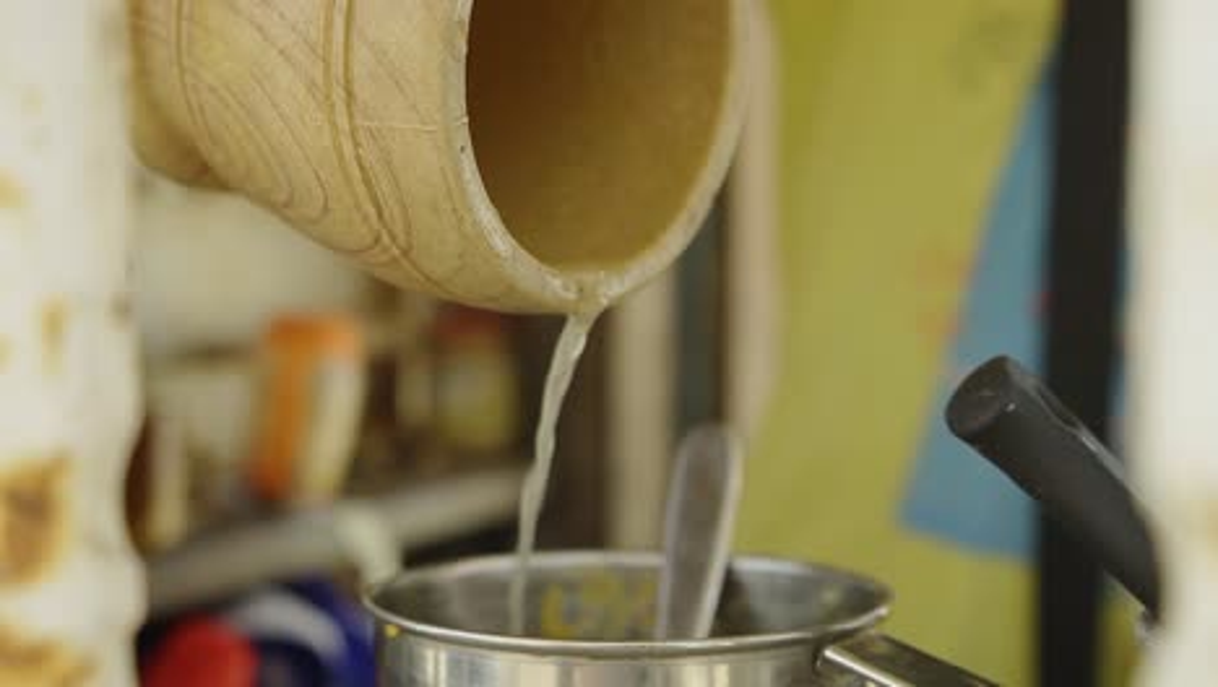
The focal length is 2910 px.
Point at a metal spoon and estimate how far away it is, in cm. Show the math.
Location: (698, 532)
Opposite edges: (680, 638), (717, 425)
Apparent span = √((717 − 680)² + (638 − 425)²) = 216 px
Real span ≈ 7.6 cm
Depth = focal length × real span ÷ apparent span = 2910 × 7.6 ÷ 216 = 102.4 cm
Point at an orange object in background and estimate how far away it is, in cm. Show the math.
Location: (308, 407)
Opposite edges: (292, 500), (324, 316)
Apparent span = √((324 − 292)² + (500 − 316)²) = 187 px
Real span ≈ 11.6 cm
Depth = focal length × real span ÷ apparent span = 2910 × 11.6 ÷ 187 = 180.5 cm
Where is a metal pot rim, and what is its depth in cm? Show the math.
Location: (628, 644)
Opposite edges: (368, 607), (883, 612)
Apparent span = √((883 − 368)² + (612 − 607)²) = 515 px
Real span ≈ 15.7 cm
Depth = focal length × real span ÷ apparent span = 2910 × 15.7 ÷ 515 = 88.7 cm
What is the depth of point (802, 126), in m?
1.526
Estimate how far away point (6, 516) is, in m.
0.814
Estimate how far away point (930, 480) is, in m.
1.444
